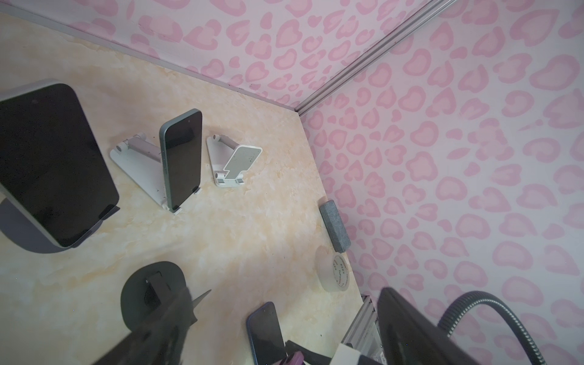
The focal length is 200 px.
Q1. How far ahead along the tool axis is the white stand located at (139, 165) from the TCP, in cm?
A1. Something like 24.2 cm.

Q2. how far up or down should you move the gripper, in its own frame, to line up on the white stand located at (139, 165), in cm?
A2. Move 3.7 cm down.

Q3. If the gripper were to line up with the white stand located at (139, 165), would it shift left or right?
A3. The white stand located at (139, 165)? left.

